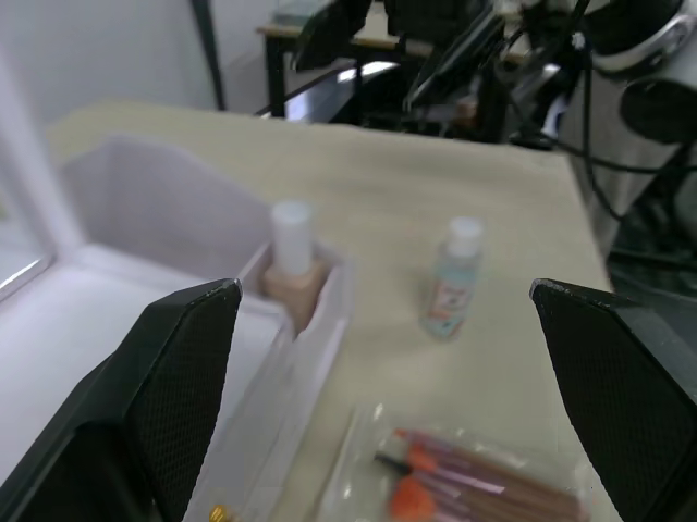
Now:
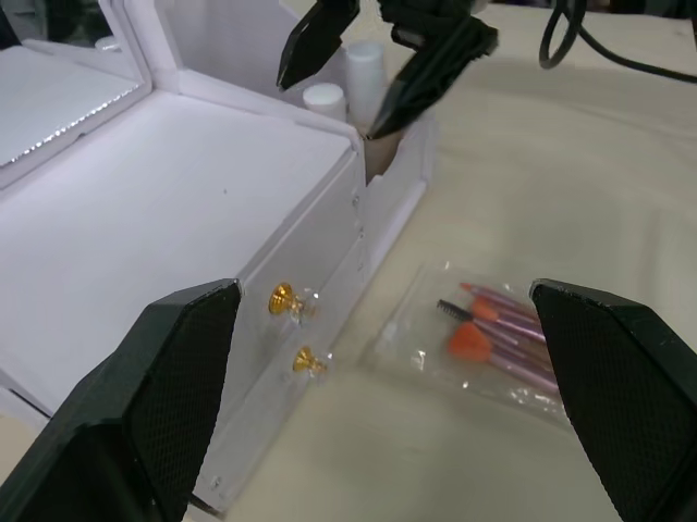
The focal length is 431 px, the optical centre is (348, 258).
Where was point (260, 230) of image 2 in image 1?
hidden
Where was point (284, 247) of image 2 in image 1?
[219, 468]
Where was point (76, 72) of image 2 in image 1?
out of view
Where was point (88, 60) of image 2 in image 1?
out of view
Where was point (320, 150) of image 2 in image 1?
[249, 335]
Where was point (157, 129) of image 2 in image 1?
[56, 315]
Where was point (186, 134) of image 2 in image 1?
[93, 319]
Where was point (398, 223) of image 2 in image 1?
[324, 369]
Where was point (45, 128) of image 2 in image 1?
out of view
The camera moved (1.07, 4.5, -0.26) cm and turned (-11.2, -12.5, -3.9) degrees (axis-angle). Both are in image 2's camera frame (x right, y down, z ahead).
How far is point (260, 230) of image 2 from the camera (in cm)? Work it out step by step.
Same point in image 1: hidden, so can't triangulate
Estimated depth ≈ 16.9 cm
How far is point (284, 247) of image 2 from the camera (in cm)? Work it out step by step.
Same point in image 1: (219, 468)
Lens distortion: small
Without the rotation = (219, 468) rotated by (11.2, 12.5, 3.9) degrees = (312, 360)
Disparity in y = 360 - 247 = 113 px
Pixels from centre = 360 - 258 = 102 px
Depth = (focal length * move down - pixels from centre * move ahead) / disparity = (431 * 4.5 - 102 * (-0.26)) / 113 = (1939.5 - (-26.52)) / 113 = 1966.02 / 113 = 17.4 cm
